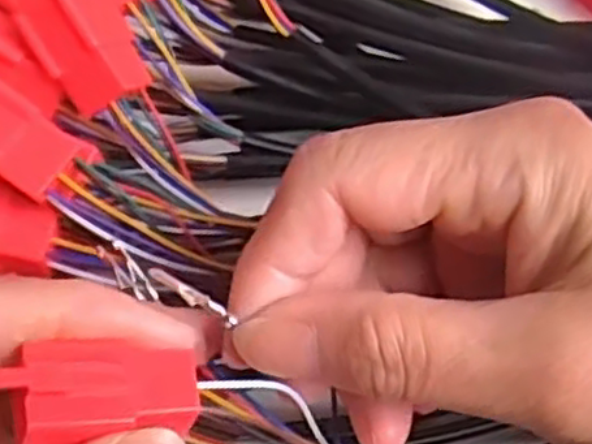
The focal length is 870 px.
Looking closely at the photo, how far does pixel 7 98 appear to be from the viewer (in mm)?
207

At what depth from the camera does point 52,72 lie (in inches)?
9.01

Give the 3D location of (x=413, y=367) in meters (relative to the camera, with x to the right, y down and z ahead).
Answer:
(0.022, 0.027, 0.158)

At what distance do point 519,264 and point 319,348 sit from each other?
0.042 meters

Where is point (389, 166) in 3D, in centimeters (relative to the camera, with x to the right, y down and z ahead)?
(1.8, -1.0, 16.2)

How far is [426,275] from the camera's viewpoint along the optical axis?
0.634 feet

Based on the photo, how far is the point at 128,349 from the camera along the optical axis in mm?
162

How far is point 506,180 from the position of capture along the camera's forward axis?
156mm

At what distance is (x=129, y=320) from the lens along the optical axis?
16.5 cm

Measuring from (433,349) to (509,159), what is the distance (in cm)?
3.7

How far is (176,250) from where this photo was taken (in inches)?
8.38

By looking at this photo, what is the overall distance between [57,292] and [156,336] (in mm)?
19

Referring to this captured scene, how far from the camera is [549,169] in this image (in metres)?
0.153

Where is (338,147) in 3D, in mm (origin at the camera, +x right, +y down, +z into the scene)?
(8, -14, 166)

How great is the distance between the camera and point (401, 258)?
19.4 cm
